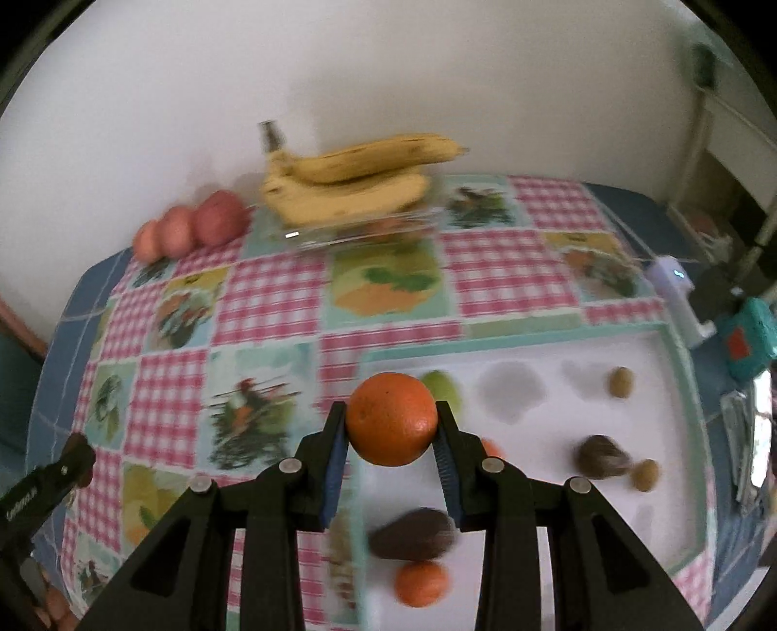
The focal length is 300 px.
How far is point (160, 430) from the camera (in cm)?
22.5
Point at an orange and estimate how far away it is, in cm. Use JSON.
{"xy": [392, 410], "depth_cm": 9.6}
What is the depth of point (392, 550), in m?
0.147
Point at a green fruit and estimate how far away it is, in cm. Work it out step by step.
Position in the image: (441, 384)
Edges: (430, 371), (461, 411)
Size in the image = √((461 − 430)² + (411 − 371)²) = 51 px
Real size ≈ 3.3 cm
Distance = focal length × real size / size in the image = 300 × 3.3 / 51 = 19.4 cm
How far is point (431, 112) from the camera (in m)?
0.299
